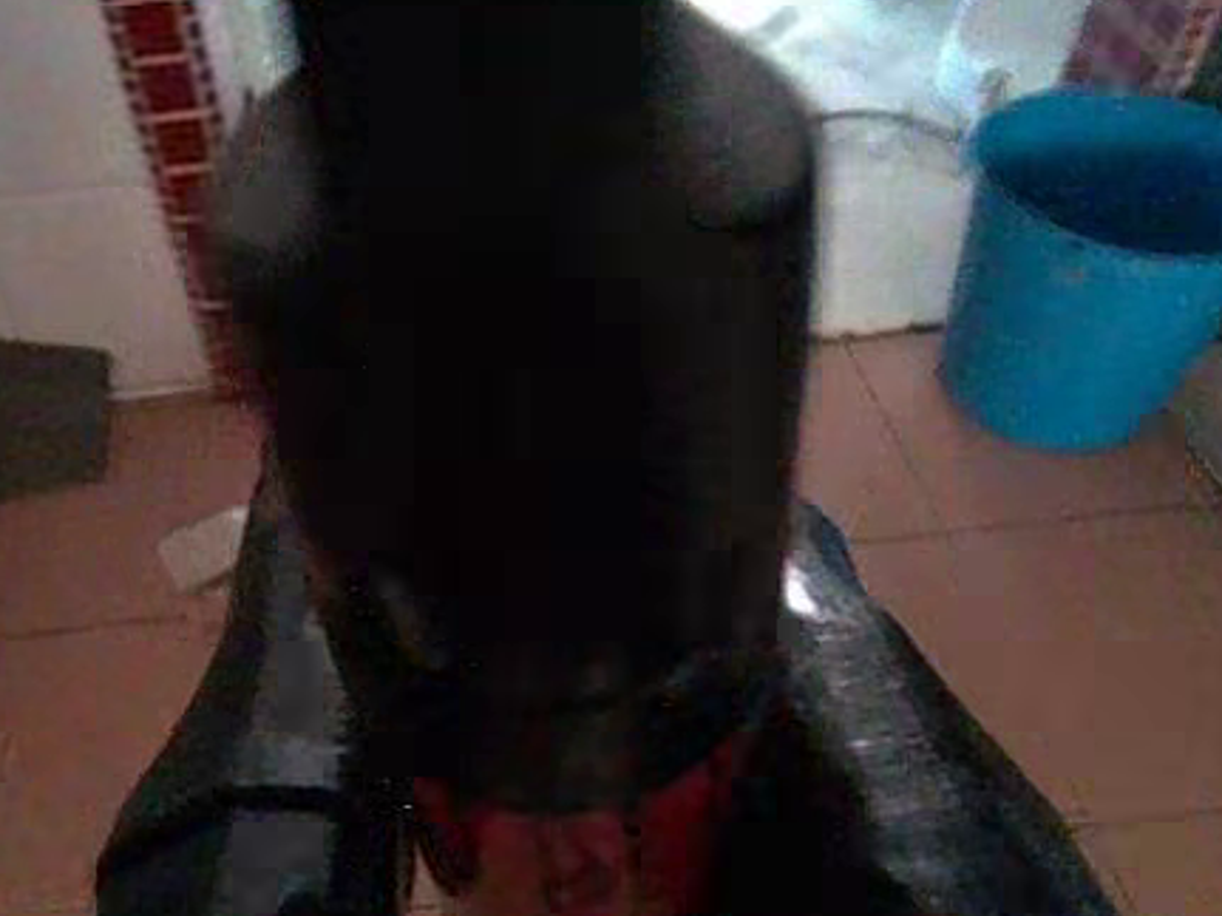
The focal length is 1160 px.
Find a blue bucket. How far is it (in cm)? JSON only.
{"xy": [1098, 279], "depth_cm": 90.4}
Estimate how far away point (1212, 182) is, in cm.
101.2
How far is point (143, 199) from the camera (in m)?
1.003
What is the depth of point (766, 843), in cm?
6.8
